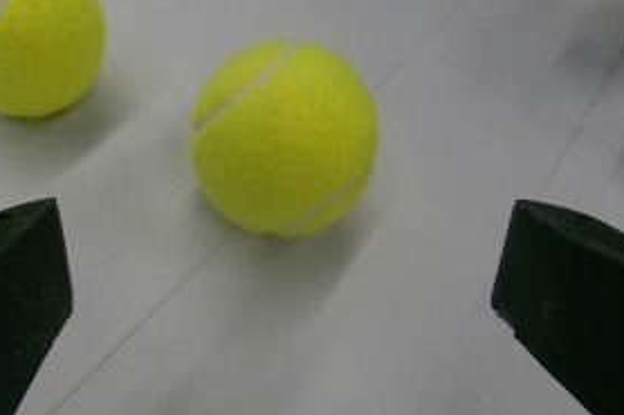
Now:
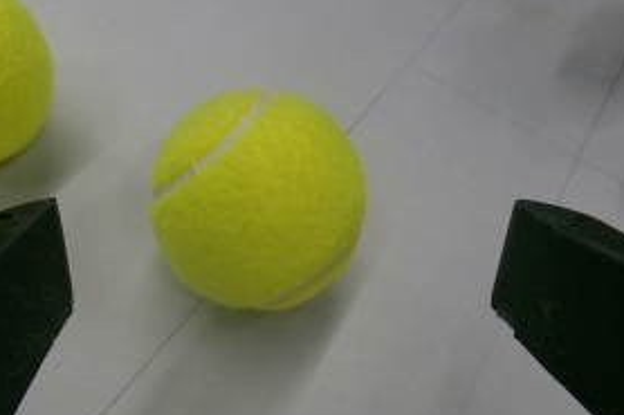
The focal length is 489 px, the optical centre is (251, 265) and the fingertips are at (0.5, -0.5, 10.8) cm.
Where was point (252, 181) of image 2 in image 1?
[282, 107]
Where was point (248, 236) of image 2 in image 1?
[277, 154]
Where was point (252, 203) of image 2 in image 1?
[282, 125]
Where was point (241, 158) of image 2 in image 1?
[273, 88]
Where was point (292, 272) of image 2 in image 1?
[315, 190]
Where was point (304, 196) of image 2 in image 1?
[326, 121]
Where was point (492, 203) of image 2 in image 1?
[494, 166]
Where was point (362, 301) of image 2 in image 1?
[374, 242]
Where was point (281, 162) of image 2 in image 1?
[307, 92]
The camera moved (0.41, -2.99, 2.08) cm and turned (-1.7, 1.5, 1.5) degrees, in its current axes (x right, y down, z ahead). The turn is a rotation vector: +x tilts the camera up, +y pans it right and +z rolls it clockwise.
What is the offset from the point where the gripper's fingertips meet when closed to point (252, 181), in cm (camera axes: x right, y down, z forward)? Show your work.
In image 1: (282, 107)
Lens distortion: small
With the camera's turn undone = (282, 107) rotated by (1.7, -1.5, -1.5) degrees = (265, 90)
Parallax in y = 90 − 181 = -91 px
Pixels from centre = 90 − 265 = -175 px
Depth = (focal length × move down − pixels from centre × move ahead) / parallax = (489 × (-2.99) − (-175) × 2.08) / (-91) = (-1462.11 − (-364)) / (-91) = -1098.11 / (-91) = 12.1 cm
Right of the camera = (x − centre x) × depth / focal length = (252 − 251) × 12.1 / 489 = 0.0 cm
Down from the camera = (y − centre y) × depth / focal length = (181 − 265) × 12.1 / 489 = -2.1 cm
Offset = (right, down, depth) − fingertips = (0.0, -2.1, 12.1) − (0.5, -0.5, 10.8) = (-0.5, -1.6, 1.3) cm
Would closing now pinch that exact spot? no
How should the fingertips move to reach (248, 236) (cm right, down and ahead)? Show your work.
In image 1: (277, 154)
Lens distortion: small
With the camera's turn undone = (277, 154) rotated by (1.7, -1.5, -1.5) degrees = (261, 138)
Parallax in y = 138 − 236 = -98 px
Pixels from centre = 138 − 265 = -127 px
Depth = (focal length × move down − pixels from centre × move ahead) / parallax = (489 × (-2.99) − (-127) × 2.08) / (-98) = (-1462.11 − (-264.16)) / (-98) = -1197.95 / (-98) = 12.2 cm
Right of the camera = (x − centre x) × depth / focal length = (248 − 251) × 12.2 / 489 = -0.1 cm
Down from the camera = (y − centre y) × depth / focal length = (236 − 265) × 12.2 / 489 = -0.7 cm
Offset = (right, down, depth) − fingertips = (-0.1, -0.7, 12.2) − (0.5, -0.5, 10.8) = (-0.6, -0.2, 1.4) cm
Would closing now pinch that exact spot? maybe
